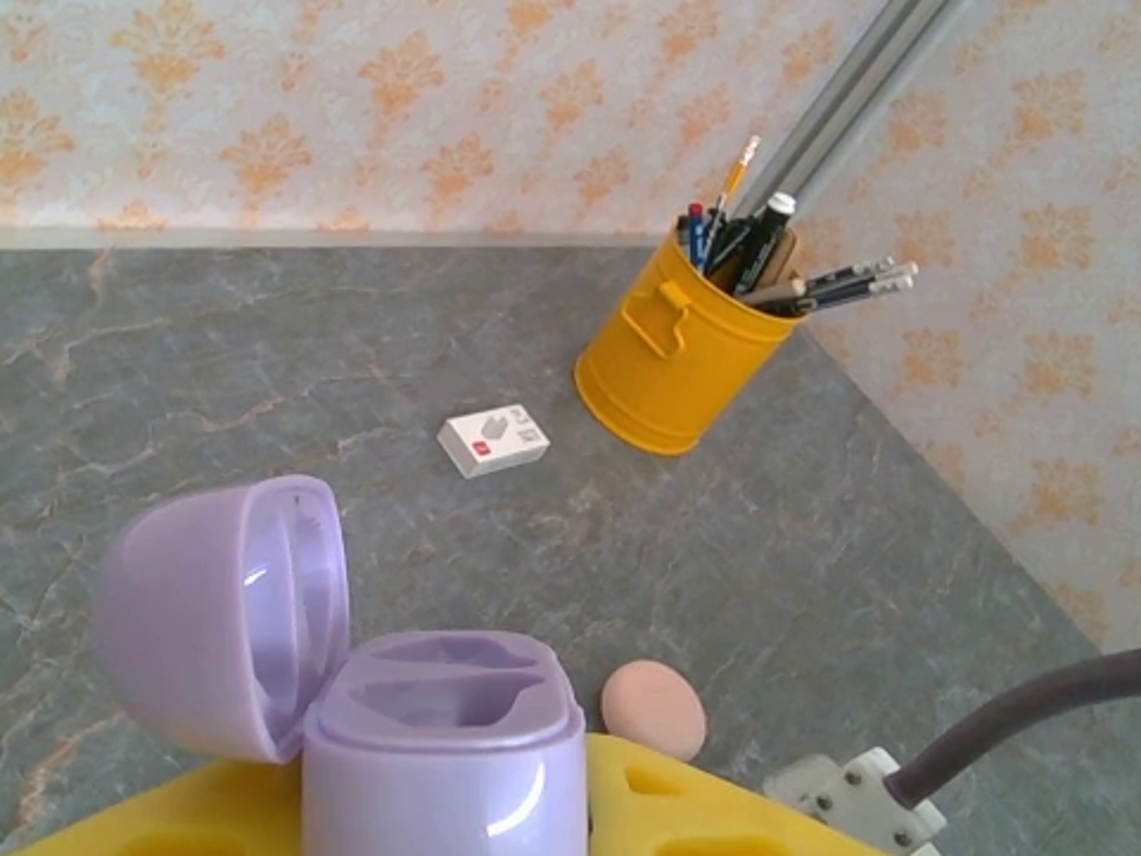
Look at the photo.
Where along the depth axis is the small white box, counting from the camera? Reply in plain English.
It's roughly 49.6 cm from the lens.

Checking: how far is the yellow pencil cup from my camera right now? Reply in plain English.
Looks like 51.2 cm.

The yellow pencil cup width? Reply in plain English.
I'd say 8.7 cm.

